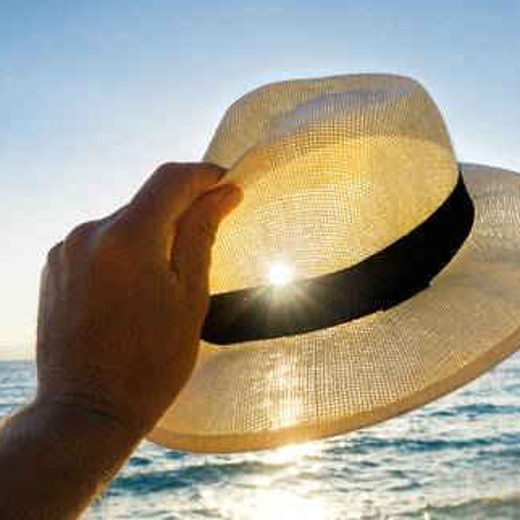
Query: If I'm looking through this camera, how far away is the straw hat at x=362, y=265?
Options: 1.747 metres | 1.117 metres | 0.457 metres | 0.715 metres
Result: 0.457 metres
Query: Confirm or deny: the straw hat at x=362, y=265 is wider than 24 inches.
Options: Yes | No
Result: No
